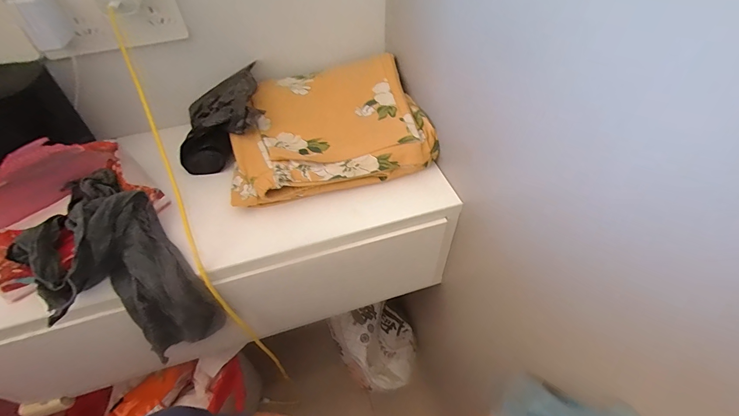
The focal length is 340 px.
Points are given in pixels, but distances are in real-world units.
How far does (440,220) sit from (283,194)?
0.641 feet

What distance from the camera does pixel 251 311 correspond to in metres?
0.434

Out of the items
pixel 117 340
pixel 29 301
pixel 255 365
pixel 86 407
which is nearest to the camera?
pixel 29 301

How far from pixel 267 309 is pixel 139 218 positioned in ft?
0.610

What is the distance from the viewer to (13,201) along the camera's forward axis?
15.13 inches

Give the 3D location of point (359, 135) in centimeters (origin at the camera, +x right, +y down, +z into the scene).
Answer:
(-1.4, -9.4, 43.2)

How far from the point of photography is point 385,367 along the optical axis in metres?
0.667

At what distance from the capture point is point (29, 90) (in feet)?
1.244

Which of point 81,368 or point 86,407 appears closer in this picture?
point 81,368

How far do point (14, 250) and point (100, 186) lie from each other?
9.5 centimetres

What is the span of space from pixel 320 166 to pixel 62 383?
42.2cm

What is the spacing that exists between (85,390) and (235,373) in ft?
0.746

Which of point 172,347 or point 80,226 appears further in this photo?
point 172,347

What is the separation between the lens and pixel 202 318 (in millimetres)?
386

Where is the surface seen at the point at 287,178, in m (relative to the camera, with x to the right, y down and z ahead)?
(-0.096, -0.034, 0.389)

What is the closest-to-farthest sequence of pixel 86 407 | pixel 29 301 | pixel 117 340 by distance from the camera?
pixel 29 301 < pixel 117 340 < pixel 86 407

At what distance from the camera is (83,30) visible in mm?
388

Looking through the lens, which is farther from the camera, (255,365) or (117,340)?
(255,365)

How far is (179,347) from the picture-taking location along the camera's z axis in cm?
42.3

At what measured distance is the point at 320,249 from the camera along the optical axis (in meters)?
0.387

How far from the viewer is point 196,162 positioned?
0.446m

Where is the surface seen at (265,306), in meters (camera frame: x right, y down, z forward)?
(-0.135, 0.128, 0.437)

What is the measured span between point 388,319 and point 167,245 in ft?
1.795
